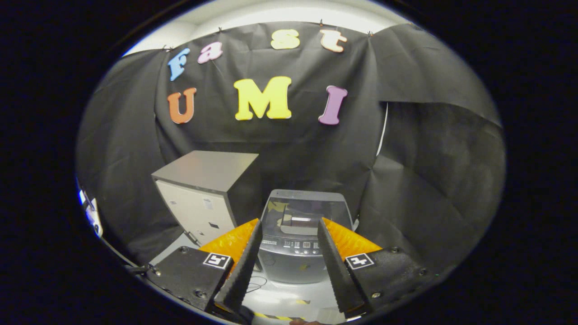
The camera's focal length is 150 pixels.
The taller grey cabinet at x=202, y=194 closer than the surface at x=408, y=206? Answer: yep
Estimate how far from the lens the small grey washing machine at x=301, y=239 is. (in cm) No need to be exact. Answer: 46 cm
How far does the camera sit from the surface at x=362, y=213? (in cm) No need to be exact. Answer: 95 cm
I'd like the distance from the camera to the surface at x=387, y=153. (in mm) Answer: 757 mm
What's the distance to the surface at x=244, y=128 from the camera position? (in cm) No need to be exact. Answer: 89 cm
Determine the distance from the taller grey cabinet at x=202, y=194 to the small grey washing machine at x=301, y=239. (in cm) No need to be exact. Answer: 37 cm
